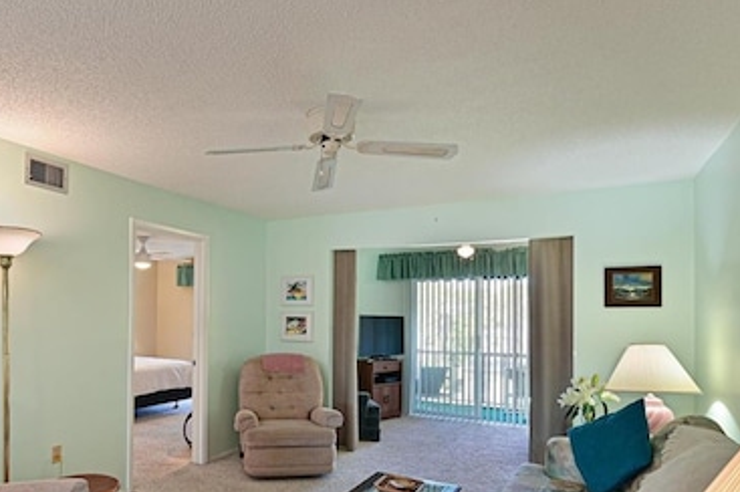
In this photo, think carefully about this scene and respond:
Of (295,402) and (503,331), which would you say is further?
(503,331)

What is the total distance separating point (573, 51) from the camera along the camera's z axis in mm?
2250

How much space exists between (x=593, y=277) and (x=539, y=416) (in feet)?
4.25

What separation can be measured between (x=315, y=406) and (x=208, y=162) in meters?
2.49

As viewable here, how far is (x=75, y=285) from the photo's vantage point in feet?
10.5

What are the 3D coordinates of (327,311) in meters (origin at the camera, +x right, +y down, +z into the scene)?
(-0.49, 0.73, 5.16)

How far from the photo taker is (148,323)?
7895 millimetres

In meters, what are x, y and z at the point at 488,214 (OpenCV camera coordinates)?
(1.03, -0.24, 4.81)

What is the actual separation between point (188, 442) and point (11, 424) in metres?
2.47

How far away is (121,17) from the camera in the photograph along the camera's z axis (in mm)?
1767

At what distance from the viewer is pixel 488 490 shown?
3927mm

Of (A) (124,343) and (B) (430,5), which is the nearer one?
(B) (430,5)

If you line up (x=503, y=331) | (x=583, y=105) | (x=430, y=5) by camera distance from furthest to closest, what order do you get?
(x=503, y=331) > (x=583, y=105) > (x=430, y=5)

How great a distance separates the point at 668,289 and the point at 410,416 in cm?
376

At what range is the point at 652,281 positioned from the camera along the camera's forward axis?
4.28 metres

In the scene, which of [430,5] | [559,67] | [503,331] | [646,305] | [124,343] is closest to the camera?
[430,5]

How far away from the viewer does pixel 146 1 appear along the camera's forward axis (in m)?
1.69

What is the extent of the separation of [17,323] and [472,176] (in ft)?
11.1

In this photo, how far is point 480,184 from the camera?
4.27 meters

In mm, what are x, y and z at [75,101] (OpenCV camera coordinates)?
(-1498, -719, 2375)

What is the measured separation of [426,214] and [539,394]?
1.95m

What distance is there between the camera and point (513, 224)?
187 inches

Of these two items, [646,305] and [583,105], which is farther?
[646,305]
